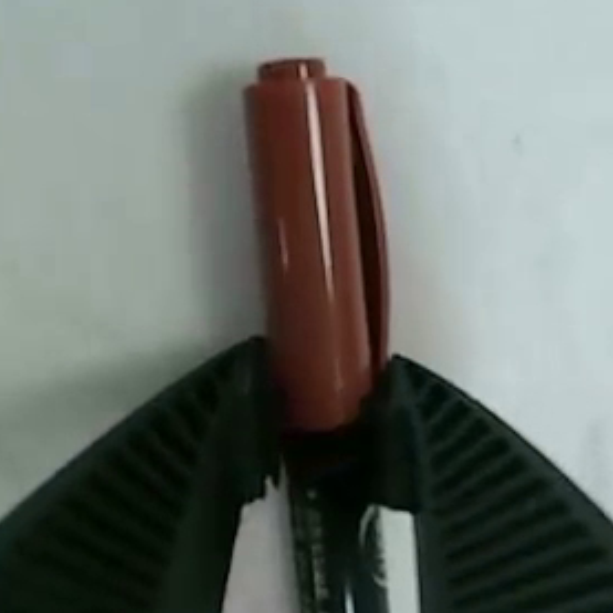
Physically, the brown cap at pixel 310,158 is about 4.7 cm in length.
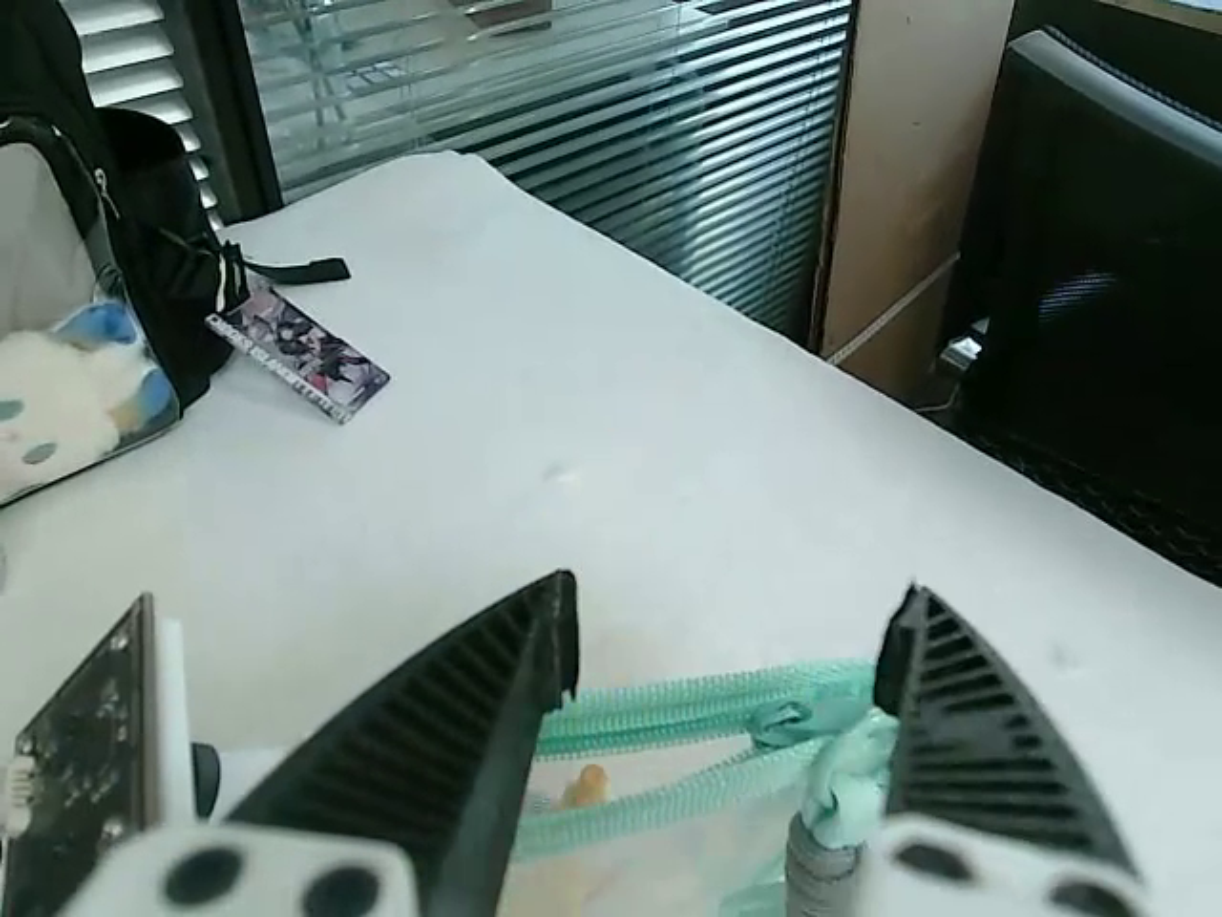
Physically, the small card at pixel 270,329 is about 9.3 cm in length.
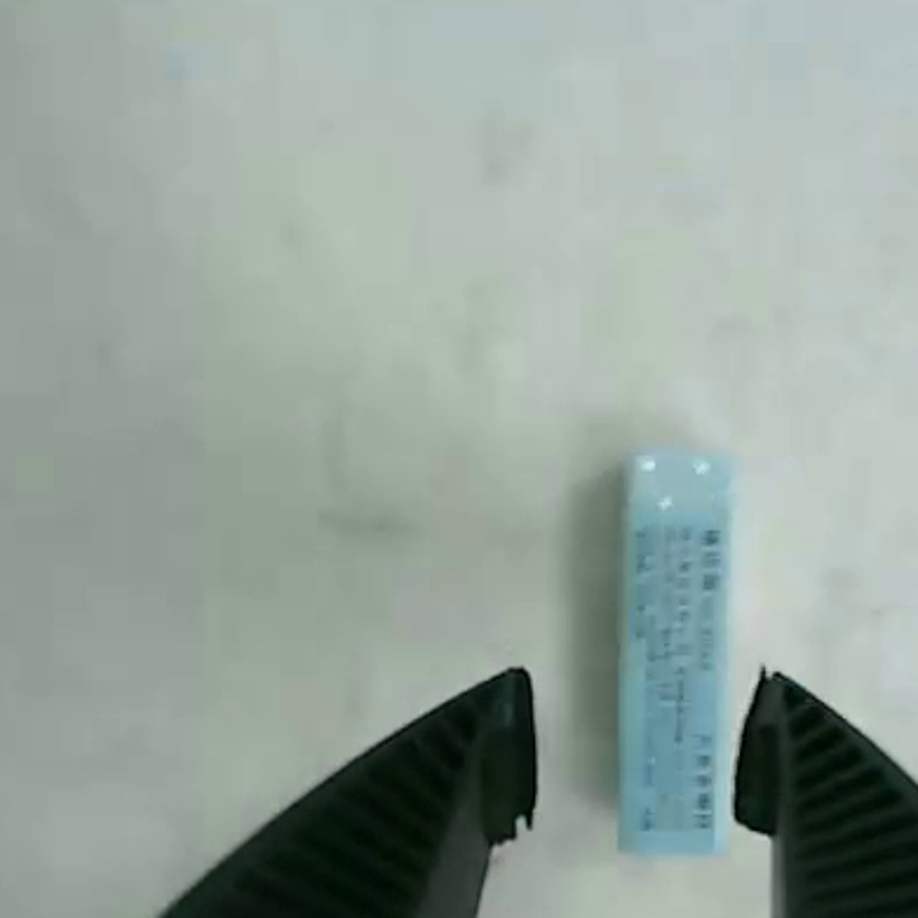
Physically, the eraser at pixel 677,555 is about 6.0 cm in length.
